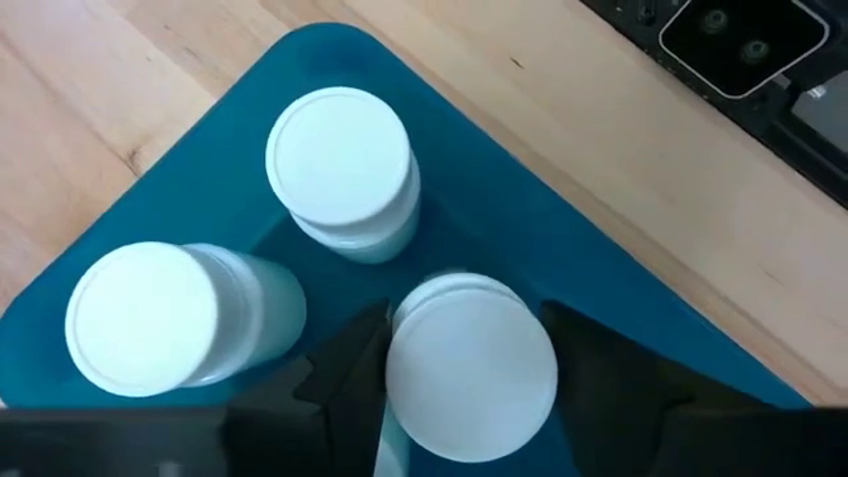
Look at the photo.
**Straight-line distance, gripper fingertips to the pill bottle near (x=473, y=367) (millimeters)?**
Approximately 25 mm.

